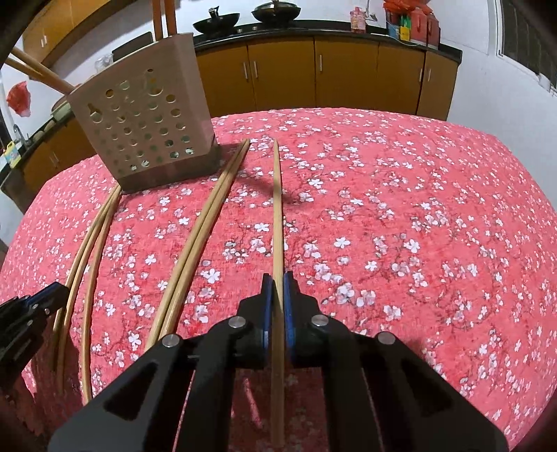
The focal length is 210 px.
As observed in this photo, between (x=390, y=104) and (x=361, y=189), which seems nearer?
(x=361, y=189)

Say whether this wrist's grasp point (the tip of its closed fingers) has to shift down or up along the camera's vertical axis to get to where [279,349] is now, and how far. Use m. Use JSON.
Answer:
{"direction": "down", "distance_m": 0.029}

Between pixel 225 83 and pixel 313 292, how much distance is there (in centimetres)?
129.7

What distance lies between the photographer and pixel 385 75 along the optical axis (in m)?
1.000

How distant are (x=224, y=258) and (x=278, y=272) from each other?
40 mm

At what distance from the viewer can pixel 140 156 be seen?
0.176 meters

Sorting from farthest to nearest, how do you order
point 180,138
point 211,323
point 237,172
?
point 237,172 → point 180,138 → point 211,323

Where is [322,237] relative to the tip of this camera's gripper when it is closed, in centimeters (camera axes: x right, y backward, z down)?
(3.0, -1.9, -2.9)

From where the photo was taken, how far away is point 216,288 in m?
0.130

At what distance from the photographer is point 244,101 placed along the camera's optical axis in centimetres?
113.8

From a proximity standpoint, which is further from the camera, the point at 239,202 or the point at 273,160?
the point at 273,160

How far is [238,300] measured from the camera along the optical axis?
12.3 cm

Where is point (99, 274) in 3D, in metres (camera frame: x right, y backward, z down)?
(-0.160, -0.140, 0.044)

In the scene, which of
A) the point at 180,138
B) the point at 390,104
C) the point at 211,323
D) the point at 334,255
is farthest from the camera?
the point at 390,104

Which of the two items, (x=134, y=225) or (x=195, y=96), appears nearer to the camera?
(x=195, y=96)

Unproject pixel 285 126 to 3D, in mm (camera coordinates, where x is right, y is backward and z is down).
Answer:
(9, -258, -129)

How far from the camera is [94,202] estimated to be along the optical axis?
0.683ft

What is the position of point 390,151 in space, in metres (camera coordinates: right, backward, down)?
(0.130, -0.213, -0.086)

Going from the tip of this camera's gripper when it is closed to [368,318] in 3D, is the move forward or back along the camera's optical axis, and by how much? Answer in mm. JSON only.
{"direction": "back", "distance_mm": 20}

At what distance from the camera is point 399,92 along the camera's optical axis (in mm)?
1083

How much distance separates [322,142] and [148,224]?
200mm

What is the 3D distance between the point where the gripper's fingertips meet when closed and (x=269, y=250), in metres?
0.026

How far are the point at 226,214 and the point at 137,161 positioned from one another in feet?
0.387

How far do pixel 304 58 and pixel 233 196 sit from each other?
1.214m

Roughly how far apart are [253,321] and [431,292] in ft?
0.381

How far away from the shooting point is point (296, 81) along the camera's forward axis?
1060 millimetres

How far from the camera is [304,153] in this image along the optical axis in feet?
0.707
